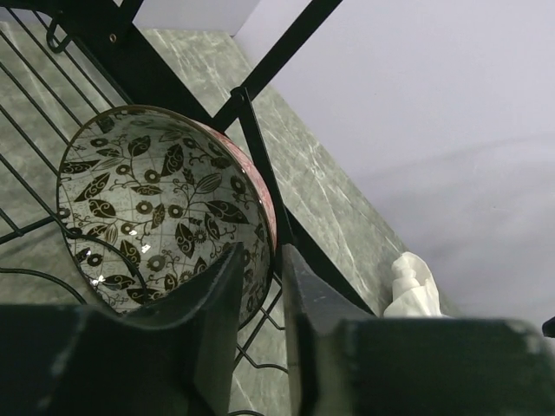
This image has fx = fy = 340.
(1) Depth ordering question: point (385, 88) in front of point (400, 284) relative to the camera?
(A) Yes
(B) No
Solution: (B) No
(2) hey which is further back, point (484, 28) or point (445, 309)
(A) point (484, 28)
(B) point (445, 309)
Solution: (B) point (445, 309)
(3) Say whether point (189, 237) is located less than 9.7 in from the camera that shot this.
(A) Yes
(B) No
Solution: (A) Yes
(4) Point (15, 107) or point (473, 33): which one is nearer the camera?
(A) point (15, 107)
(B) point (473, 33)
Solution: (A) point (15, 107)
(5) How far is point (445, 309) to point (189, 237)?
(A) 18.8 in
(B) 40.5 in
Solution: (A) 18.8 in
